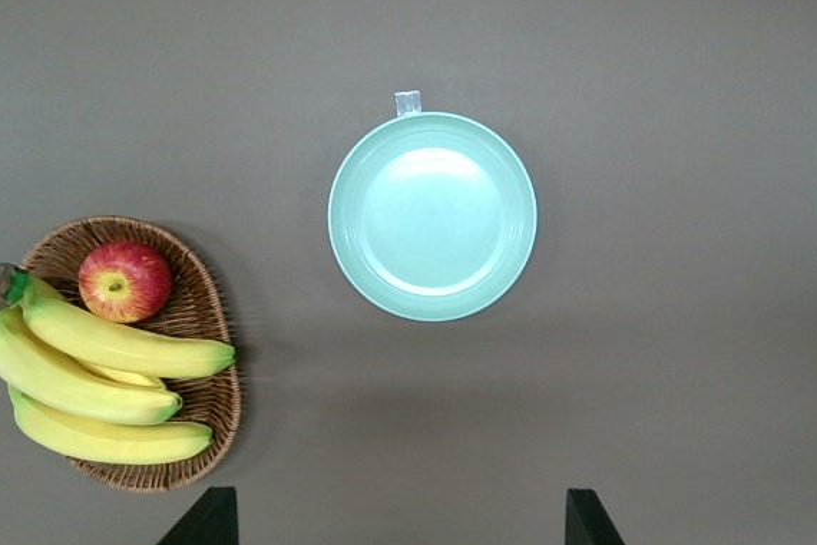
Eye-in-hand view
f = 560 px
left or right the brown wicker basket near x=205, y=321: left
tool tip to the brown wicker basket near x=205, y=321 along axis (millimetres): 382
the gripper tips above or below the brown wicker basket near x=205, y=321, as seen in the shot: below
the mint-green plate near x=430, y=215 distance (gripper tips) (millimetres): 403
